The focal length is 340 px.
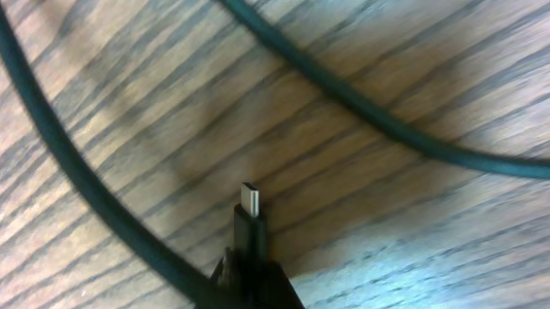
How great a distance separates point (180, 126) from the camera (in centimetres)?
9.2

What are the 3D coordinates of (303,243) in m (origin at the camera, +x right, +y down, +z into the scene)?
(0.008, 0.025, 0.096)

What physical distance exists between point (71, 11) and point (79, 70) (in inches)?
0.61

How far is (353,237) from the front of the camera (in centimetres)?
9.3

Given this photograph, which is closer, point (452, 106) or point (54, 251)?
point (452, 106)

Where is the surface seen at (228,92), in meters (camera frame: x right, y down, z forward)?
(-0.012, -0.016, 0.087)

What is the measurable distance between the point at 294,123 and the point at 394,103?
0.03m

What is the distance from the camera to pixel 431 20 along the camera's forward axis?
76 mm

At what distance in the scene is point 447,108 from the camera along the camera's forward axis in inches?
3.17

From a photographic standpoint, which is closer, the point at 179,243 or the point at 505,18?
the point at 505,18

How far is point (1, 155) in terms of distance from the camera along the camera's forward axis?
104 mm

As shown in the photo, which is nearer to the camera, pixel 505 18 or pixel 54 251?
pixel 505 18

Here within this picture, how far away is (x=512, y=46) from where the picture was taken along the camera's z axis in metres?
0.08

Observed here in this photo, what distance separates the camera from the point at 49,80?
0.309ft

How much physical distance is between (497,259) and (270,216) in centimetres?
6.0

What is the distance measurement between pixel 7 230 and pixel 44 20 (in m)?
0.07

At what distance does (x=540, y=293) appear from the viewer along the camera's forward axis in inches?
3.53

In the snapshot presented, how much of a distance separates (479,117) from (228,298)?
0.230ft

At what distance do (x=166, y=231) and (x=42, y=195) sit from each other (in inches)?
1.73

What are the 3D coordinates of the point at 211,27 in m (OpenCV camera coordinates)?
(-0.016, -0.032, 0.084)

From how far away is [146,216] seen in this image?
0.10 metres
